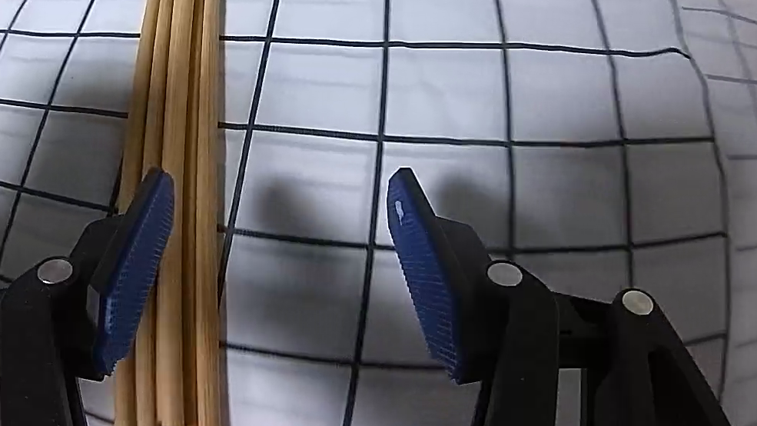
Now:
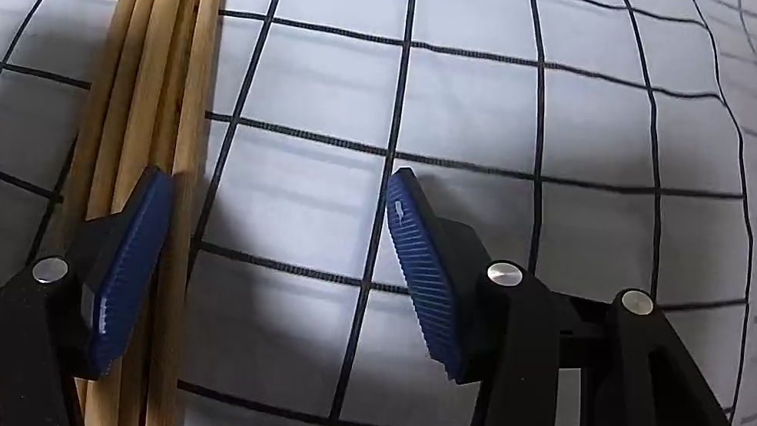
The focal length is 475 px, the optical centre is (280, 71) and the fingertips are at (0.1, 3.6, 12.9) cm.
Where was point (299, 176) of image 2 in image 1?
[305, 165]
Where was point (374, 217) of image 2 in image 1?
[372, 191]
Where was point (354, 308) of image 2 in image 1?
[364, 268]
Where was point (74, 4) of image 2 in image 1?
[103, 48]
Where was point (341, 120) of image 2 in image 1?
[337, 115]
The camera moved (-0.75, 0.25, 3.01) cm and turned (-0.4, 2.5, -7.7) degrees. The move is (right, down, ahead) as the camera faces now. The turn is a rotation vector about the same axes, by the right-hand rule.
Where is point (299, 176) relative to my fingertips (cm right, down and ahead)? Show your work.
Match in image 1: (305, 165)
Lens distortion: small
Corrected for the turn = (305, 165) rotated by (0.4, -2.5, 7.7) degrees = (272, 163)
Disparity in x = 272 - 299 = -27 px
Pixels from centre = 272 - 280 = -8 px
Depth = (focal length · move right - pixels from centre · move ahead) / disparity = (475 · (-0.75) - (-8) · 3.01) / (-27) = (-356.25 - (-24.08)) / (-27) = -332.17 / (-27) = 12.3 cm
Right of the camera = (x - centre x) · depth / focal length = (299 - 280) · 12.3 / 475 = 0.5 cm
Down from the camera = (y - centre y) · depth / focal length = (176 - 71) · 12.3 / 475 = 2.7 cm
From the fingertips = (right, down, depth) - fingertips = (0.5, 2.7, 12.3) - (0.1, 3.6, 12.9) = (0.4, -0.9, -0.6) cm
Would closing now pinch that exact spot? maybe
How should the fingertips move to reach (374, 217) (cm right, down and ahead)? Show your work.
Match in image 1: (372, 191)
Lens distortion: small
Corrected for the turn = (372, 191) rotated by (0.4, -2.5, 7.7) degrees = (334, 196)
Disparity in x = 334 - 374 = -40 px
Pixels from centre = 334 - 280 = 54 px
Depth = (focal length · move right - pixels from centre · move ahead) / disparity = (475 · (-0.75) - 54 · 3.01) / (-40) = (-356.25 - 162.54) / (-40) = -518.79 / (-40) = 13.0 cm
Right of the camera ≈ 2.7 cm
Down from the camera ≈ 4.2 cm
From the fingertips = (right, down, depth) - fingertips = (2.7, 4.2, 13.0) - (0.1, 3.6, 12.9) = (2.6, 0.6, 0.1) cm
Would closing now pinch that exact spot? maybe
